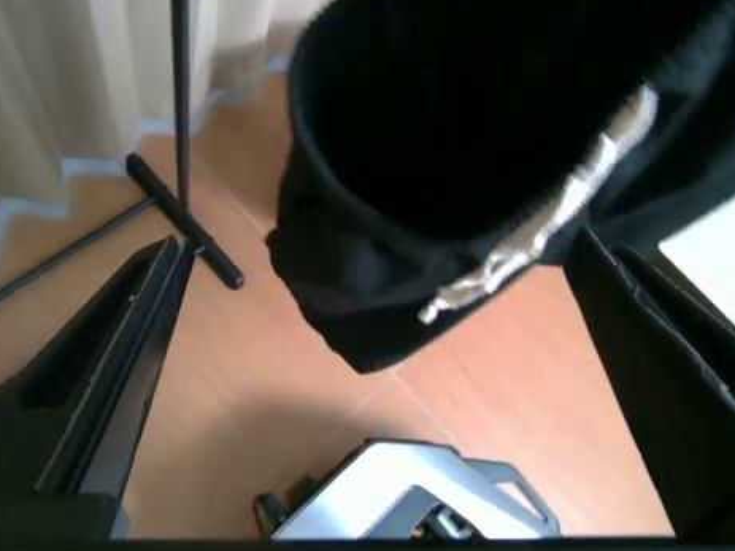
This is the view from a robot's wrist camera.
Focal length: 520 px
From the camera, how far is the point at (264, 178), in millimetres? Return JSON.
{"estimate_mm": 1305}
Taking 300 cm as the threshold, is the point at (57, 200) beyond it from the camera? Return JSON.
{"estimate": false}
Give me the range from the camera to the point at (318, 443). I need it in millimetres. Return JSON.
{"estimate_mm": 1093}
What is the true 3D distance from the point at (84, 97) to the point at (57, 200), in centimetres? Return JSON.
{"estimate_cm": 25.9}
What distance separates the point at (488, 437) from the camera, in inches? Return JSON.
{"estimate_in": 48.3}
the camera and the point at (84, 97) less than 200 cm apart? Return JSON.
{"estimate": true}
